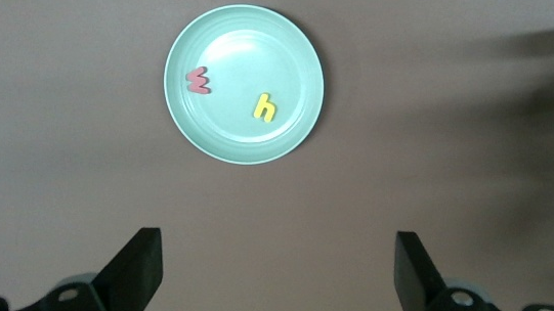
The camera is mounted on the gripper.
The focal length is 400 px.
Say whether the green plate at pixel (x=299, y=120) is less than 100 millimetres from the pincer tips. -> no
